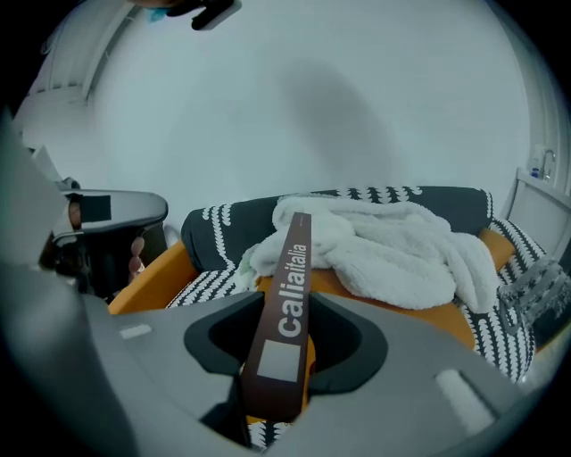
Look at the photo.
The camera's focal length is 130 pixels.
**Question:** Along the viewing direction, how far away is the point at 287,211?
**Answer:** ~377mm

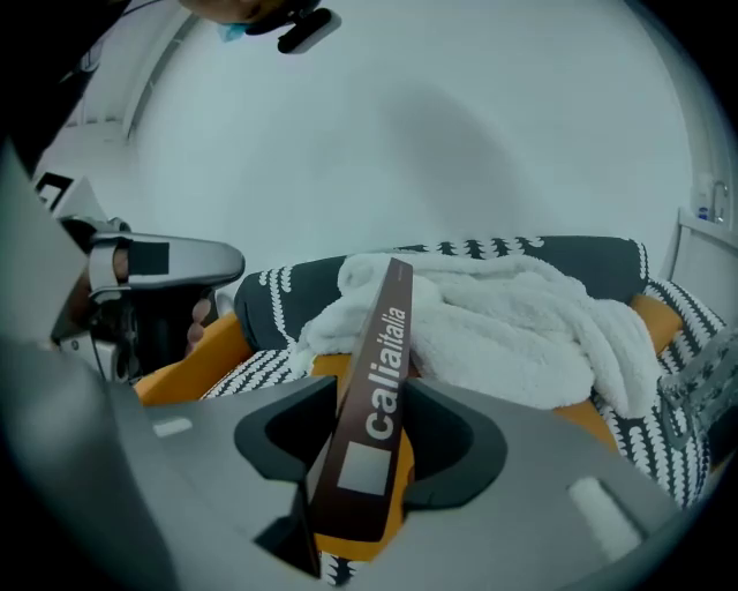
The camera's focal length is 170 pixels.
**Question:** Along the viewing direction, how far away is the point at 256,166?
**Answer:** ~454mm

